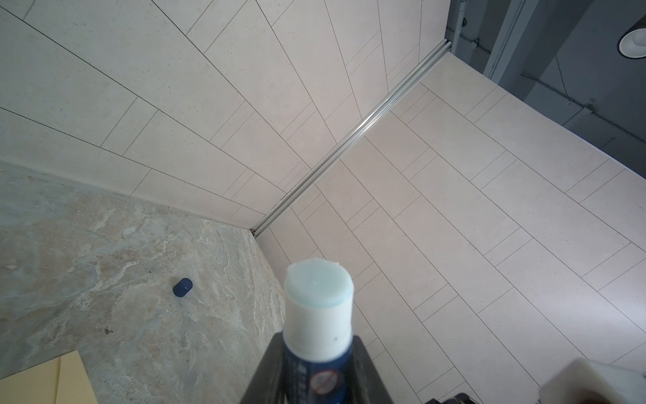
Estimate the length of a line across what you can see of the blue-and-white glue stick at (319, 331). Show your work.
Actual span ≈ 2.4 cm
Edge pixels: (283, 330), (352, 332)
Apparent span = √((352 − 283)² + (332 − 330)²) = 69 px
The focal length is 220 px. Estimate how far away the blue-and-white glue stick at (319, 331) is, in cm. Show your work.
Distance from the camera = focal length × actual span / apparent span = 220 × 2.4 / 69 = 7.7 cm
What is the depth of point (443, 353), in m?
0.633
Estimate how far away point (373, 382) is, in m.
0.066
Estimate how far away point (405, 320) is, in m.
0.685
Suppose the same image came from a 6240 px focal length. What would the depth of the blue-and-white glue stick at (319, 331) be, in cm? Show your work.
Distance from the camera = focal length × actual span / apparent span = 6240 × 2.4 / 69 = 217.0 cm
